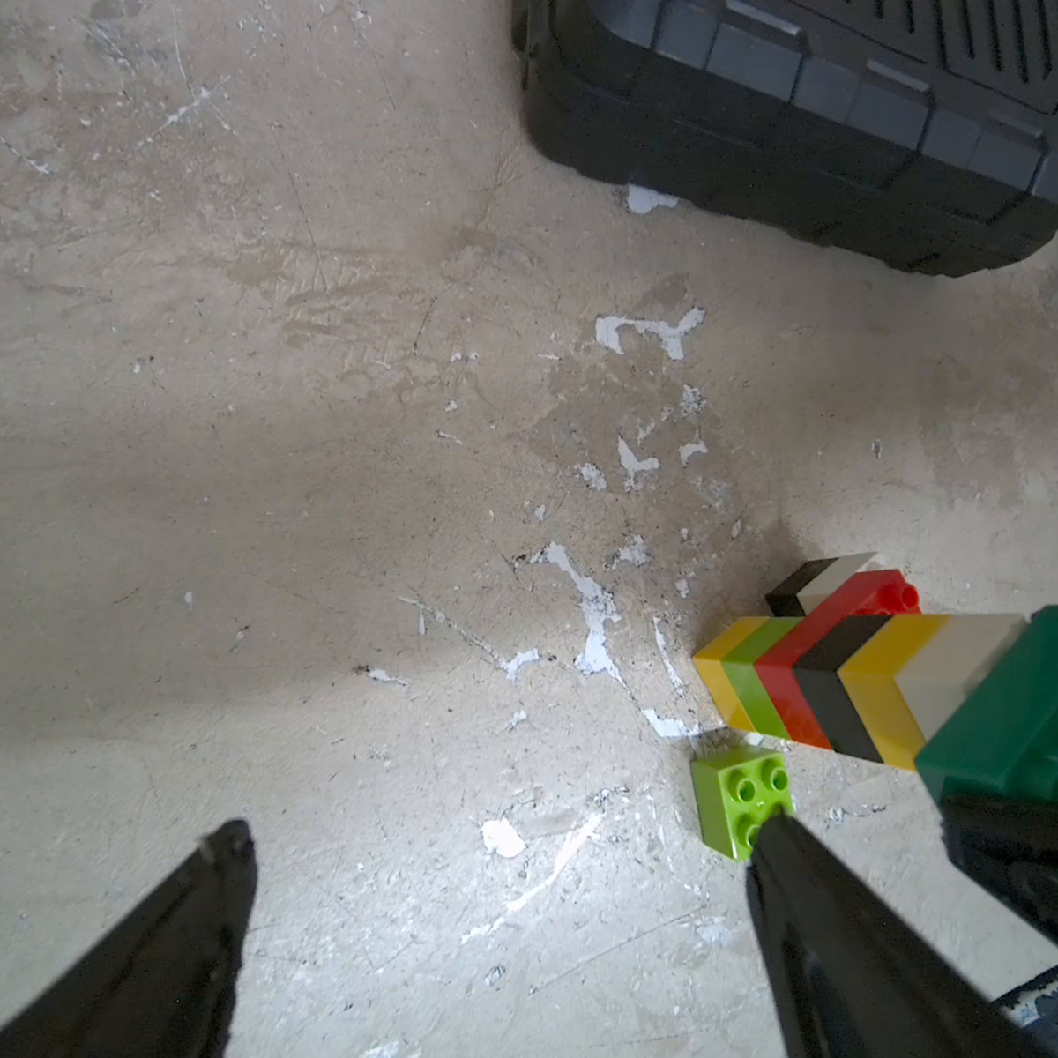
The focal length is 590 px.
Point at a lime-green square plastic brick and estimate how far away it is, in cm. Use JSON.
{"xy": [744, 795], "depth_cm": 23.2}
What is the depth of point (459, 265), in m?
0.249
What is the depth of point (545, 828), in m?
0.225
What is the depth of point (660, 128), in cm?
23.5
